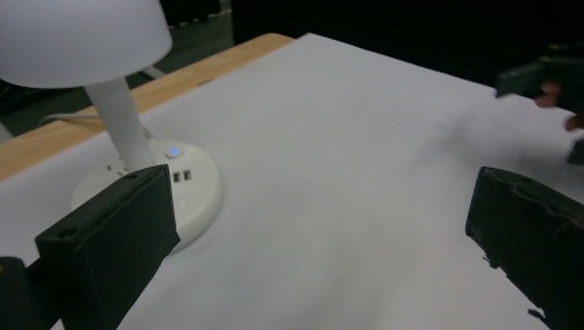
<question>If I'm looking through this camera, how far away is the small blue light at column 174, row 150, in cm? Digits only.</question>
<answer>27.5</answer>
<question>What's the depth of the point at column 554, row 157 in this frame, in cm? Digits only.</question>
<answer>34.0</answer>
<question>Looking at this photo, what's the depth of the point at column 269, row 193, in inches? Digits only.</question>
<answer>11.3</answer>
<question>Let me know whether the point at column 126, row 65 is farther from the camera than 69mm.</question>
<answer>Yes</answer>
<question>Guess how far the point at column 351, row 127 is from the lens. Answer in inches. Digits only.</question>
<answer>14.6</answer>
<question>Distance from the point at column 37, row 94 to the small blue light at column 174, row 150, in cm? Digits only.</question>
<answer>187.4</answer>
